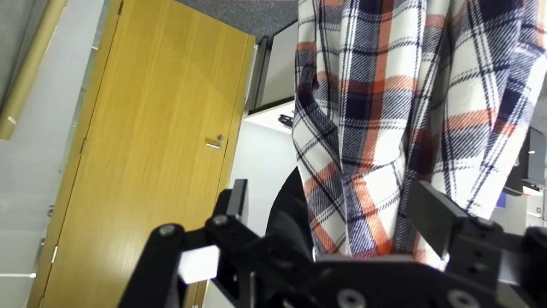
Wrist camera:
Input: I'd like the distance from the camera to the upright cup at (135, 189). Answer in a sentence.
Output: There isn't an upright cup in this view.
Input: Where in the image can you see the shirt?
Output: (375, 128)
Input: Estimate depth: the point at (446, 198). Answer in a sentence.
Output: From the viewpoint of this photo, the point at (446, 198) is 14.1 cm away.
